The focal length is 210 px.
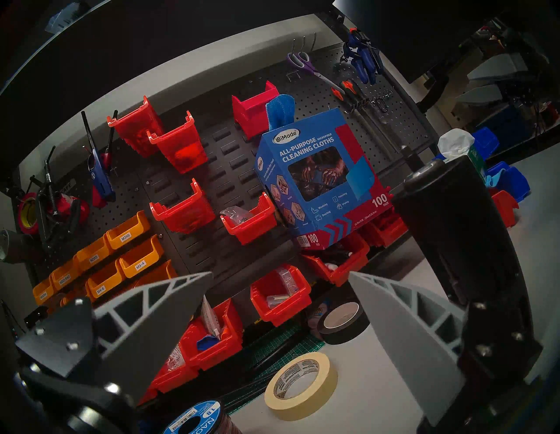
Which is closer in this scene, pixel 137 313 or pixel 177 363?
pixel 137 313

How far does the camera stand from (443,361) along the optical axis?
1.92 inches

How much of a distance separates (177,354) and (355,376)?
0.312 m

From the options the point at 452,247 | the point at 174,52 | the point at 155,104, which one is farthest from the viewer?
the point at 155,104

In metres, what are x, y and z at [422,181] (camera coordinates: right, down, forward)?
(0.097, -0.025, 0.136)

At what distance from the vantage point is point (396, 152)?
25.98 inches

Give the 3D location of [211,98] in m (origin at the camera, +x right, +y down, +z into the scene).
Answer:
(-0.211, -0.372, 0.628)

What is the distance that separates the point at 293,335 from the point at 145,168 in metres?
0.588

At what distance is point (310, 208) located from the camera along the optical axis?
38.1 centimetres

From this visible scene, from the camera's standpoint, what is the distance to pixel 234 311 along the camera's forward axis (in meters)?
0.478

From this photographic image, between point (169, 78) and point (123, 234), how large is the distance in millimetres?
641

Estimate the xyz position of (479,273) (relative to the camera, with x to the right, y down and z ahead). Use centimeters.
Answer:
(13.7, 3.8, 12.2)

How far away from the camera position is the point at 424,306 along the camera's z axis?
0.068 metres

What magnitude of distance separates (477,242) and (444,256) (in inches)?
0.94

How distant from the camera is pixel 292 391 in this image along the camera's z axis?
1.008 feet

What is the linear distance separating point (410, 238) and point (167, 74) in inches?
41.37

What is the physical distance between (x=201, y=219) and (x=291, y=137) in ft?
0.868

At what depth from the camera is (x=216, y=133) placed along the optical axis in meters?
0.607

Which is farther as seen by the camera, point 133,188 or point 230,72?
point 230,72

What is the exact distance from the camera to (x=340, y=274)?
398 mm

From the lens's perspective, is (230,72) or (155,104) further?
(230,72)

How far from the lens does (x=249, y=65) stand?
2.557 ft

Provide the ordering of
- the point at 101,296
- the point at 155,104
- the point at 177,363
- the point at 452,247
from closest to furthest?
the point at 452,247, the point at 177,363, the point at 101,296, the point at 155,104
